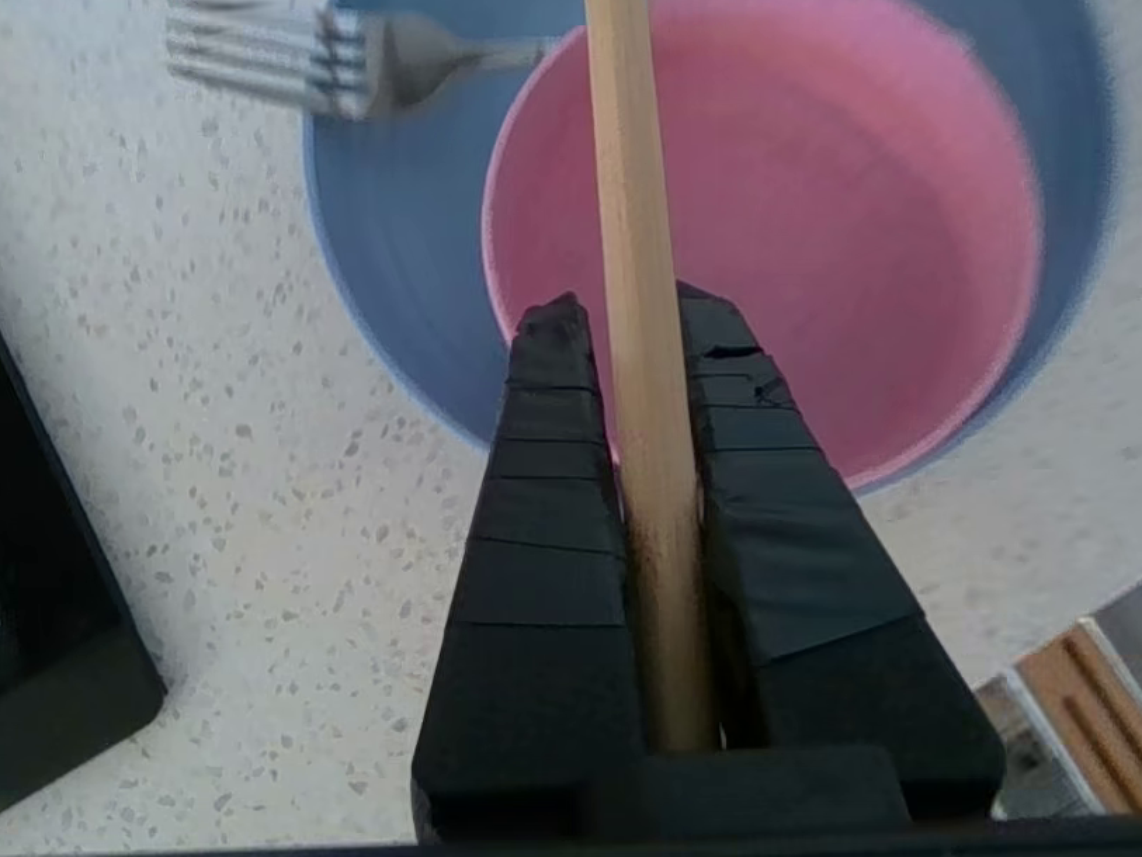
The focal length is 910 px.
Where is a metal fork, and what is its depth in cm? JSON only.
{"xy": [349, 65], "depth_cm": 22.1}
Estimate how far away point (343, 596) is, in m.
0.238
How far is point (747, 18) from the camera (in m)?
0.205
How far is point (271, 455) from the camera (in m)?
0.245
